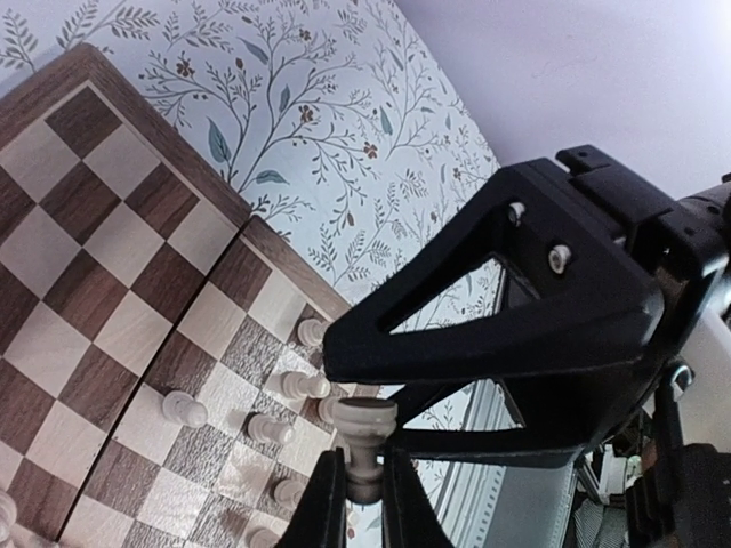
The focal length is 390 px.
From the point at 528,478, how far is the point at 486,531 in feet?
0.467

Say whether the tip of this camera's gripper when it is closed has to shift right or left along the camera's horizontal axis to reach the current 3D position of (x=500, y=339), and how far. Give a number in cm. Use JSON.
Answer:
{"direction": "right", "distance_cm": 2.9}

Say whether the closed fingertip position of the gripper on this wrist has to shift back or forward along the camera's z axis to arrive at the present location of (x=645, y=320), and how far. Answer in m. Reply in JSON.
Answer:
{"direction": "back", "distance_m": 0.028}

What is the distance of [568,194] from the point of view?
9.3cm

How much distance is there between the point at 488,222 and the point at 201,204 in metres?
0.149

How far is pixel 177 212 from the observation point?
181 mm

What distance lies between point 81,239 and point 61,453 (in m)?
0.095

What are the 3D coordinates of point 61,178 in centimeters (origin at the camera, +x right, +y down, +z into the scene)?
(-13.8, -4.1, 13.8)

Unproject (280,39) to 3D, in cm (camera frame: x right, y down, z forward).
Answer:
(-7.0, -19.4, 28.7)

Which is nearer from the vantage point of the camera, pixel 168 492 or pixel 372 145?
pixel 168 492

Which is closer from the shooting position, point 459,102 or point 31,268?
point 31,268

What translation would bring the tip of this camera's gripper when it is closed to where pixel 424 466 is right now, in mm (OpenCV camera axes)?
(56, 130, 231)

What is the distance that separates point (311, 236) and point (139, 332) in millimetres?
147

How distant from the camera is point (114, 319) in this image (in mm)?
150

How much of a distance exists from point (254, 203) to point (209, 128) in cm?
5.9

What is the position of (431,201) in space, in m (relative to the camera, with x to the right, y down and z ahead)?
(0.073, -0.072, 0.409)

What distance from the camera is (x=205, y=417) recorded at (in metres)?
0.168

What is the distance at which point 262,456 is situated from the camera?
0.625 ft

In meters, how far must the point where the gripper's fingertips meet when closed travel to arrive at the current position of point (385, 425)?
0.017

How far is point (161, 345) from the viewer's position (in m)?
0.164

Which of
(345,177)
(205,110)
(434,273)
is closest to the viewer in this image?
(434,273)

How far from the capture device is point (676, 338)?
0.276ft

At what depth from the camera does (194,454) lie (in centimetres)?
16.3

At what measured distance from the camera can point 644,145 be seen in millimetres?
504

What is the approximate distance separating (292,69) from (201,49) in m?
0.085

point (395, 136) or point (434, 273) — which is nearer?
point (434, 273)

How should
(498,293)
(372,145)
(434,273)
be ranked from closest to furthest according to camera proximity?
(434,273)
(372,145)
(498,293)
